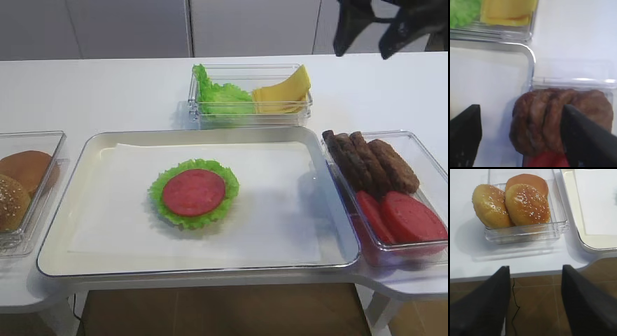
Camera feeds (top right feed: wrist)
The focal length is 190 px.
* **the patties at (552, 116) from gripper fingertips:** 11.6 centimetres.
